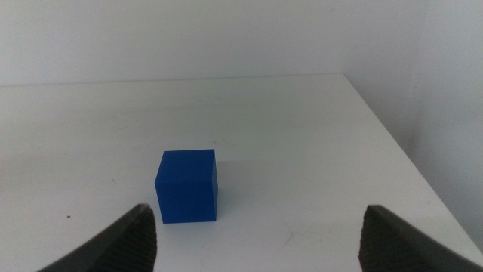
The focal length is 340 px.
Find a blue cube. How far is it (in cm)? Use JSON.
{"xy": [187, 186], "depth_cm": 29.8}
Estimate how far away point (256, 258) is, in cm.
28.5
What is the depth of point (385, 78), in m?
0.642
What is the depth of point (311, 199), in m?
0.346
